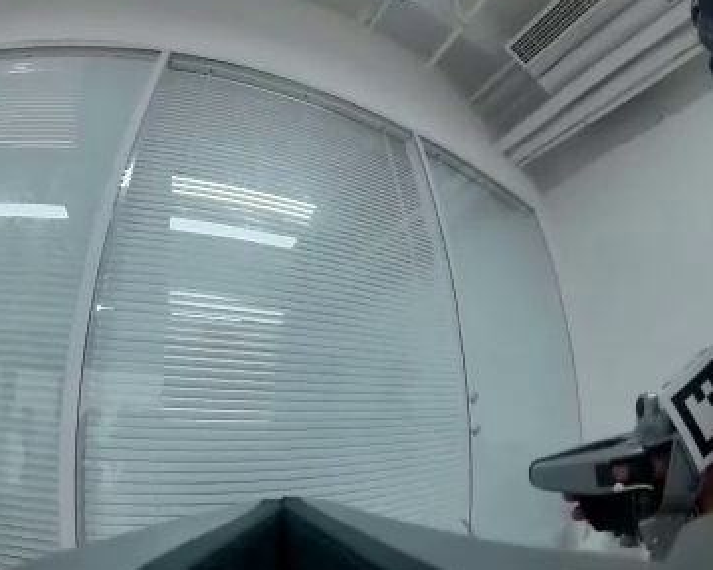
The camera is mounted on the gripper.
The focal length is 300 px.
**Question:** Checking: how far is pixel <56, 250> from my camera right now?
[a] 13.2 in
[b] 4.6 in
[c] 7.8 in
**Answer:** a

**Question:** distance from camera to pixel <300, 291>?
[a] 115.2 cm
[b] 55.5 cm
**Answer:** b

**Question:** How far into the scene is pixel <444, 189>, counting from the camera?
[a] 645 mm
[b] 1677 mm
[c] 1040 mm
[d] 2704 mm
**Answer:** c

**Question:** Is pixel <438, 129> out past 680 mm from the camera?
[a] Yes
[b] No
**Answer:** a

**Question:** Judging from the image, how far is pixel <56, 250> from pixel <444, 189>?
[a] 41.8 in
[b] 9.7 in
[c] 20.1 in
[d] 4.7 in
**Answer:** a

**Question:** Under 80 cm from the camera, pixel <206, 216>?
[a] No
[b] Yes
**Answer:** b

